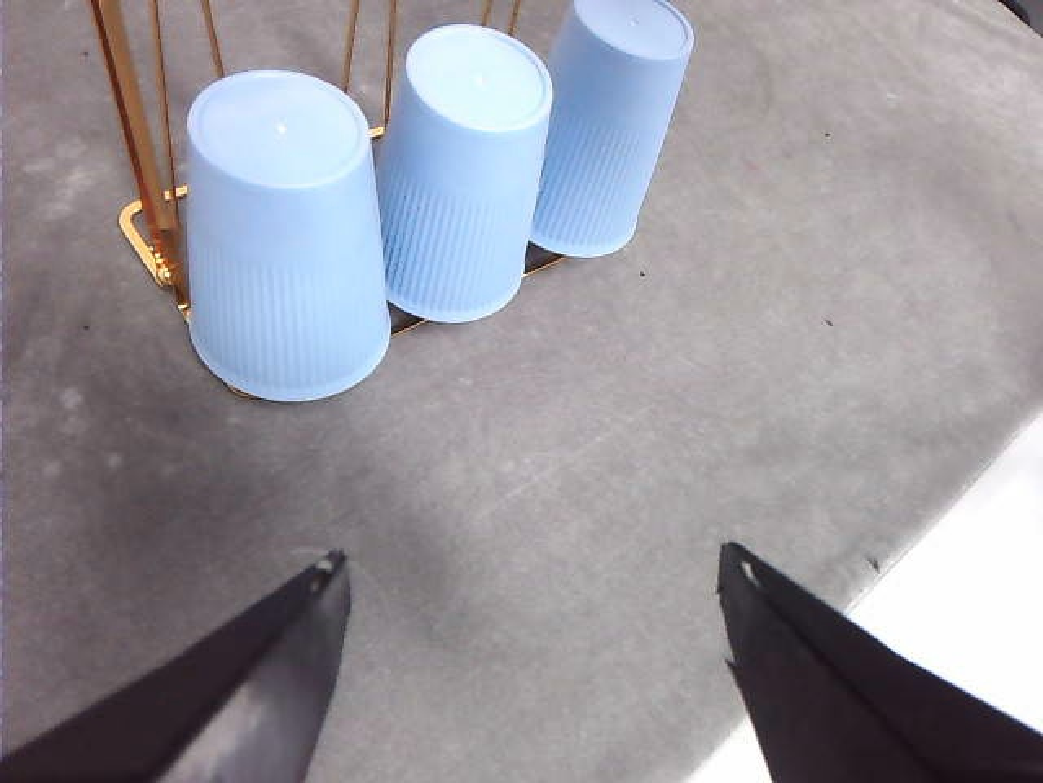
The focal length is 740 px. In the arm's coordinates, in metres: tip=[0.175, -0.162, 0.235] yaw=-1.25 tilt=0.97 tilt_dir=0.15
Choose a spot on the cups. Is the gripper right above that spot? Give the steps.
Cups: pixel (460, 162)
Going straight down, the gripper lands at: (413, 759)
Error right in the image ≈ -0.012 m (as if seen from straight overhead; perspective puts the point's pixel right of the landing spot)
Error up in the image ≈ 0.182 m
Image right, in the arm's axes = (cos(yaw), sin(yaw)) = (cos(-1.25), sin(-1.25)) = (0.315, -0.949)
Image up, in the arm's axes = (-sin(yaw), cos(yaw)) = (0.949, 0.315)
Move = error right × image right + error up × image up = -0.012 × (0.315, -0.949) + 0.182 × (0.949, 0.315) = (0.169, 0.069) m
Goal = tip + move = (0.175, -0.162) + (0.169, 0.069) = (0.344, -0.093) m
Distance to move = √(0.169² + 0.069²) = 0.183 m
Lined up (within 0.02 m)? 0.183 ≥ 0.02, so no
